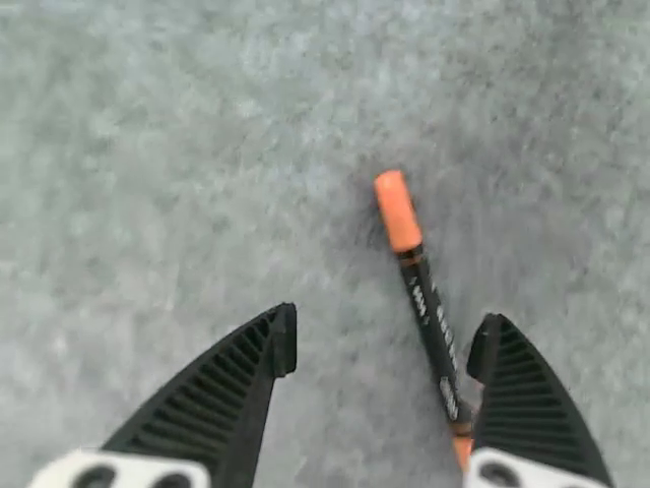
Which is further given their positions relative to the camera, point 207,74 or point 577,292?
point 577,292

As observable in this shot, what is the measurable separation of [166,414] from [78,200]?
96 mm

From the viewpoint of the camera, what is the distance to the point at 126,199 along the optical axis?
153 millimetres

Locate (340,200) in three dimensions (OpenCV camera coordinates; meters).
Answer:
(0.002, -0.015, 0.161)

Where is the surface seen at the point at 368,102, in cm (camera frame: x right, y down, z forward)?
(1.1, -4.9, 15.7)

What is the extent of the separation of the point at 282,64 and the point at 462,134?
0.067 meters

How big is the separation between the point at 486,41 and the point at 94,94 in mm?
131

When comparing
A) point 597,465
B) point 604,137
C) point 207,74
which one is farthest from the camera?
point 604,137

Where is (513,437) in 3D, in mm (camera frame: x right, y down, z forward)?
(32, 35, 83)

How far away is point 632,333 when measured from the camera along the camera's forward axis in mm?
184

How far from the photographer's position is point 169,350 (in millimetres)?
162

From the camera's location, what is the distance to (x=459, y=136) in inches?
6.41

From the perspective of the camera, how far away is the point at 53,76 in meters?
0.144

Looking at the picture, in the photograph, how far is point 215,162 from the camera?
0.154 metres

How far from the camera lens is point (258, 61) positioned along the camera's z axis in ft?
0.495

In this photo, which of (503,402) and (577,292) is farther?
(577,292)

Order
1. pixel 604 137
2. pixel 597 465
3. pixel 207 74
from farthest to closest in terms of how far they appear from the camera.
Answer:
pixel 604 137 > pixel 207 74 > pixel 597 465

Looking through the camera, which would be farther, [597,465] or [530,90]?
[530,90]

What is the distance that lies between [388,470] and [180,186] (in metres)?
0.133

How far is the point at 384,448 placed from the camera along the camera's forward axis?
17.8 cm

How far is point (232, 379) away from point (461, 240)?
0.342 feet

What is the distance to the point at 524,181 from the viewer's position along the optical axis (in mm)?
168
